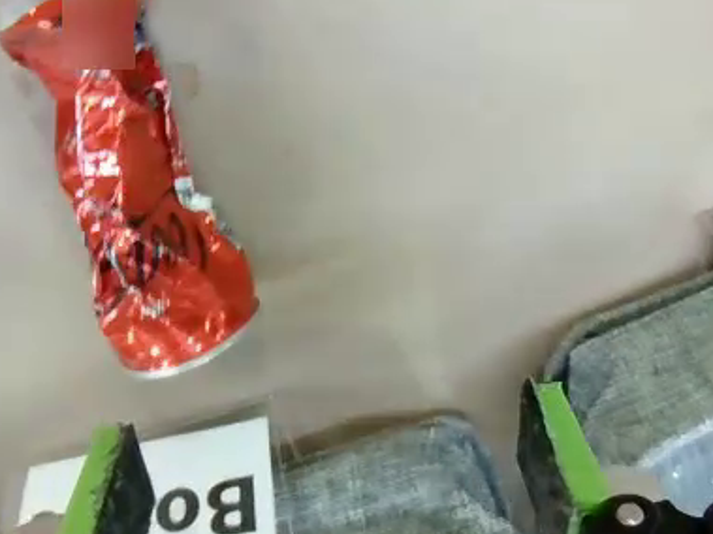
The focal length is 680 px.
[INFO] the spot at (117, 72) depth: 17.7 centimetres.
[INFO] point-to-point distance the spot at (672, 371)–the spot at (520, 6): 14.0 centimetres.
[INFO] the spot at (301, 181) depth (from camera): 23.8 centimetres.
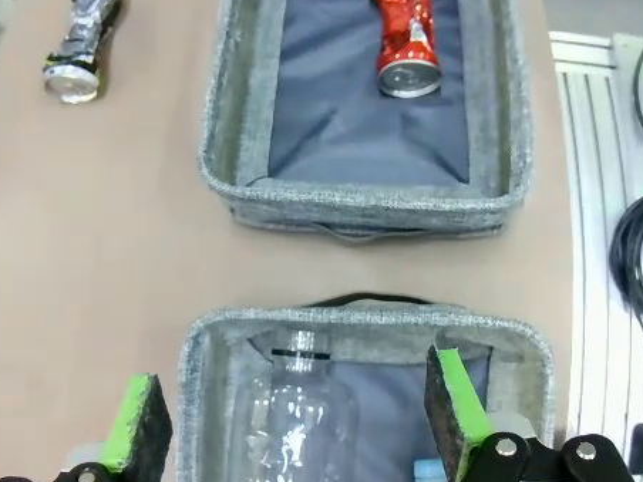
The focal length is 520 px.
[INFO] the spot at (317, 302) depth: 39.4 centimetres.
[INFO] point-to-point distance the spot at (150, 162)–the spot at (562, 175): 35.4 centimetres.
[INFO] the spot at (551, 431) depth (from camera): 25.7 centimetres.
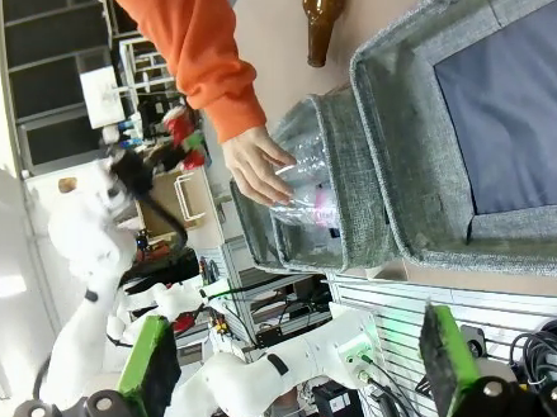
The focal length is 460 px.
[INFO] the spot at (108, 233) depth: 79.6 centimetres.
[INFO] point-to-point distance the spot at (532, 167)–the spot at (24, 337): 442.1 centimetres.
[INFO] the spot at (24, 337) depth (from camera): 372.7 centimetres.
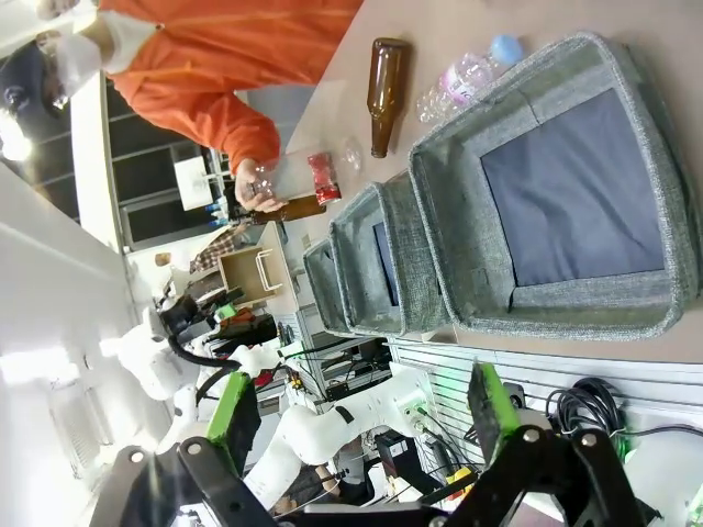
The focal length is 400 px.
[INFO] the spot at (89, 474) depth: 212.5 centimetres.
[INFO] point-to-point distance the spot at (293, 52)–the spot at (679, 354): 84.4 centimetres.
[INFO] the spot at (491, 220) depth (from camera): 45.6 centimetres.
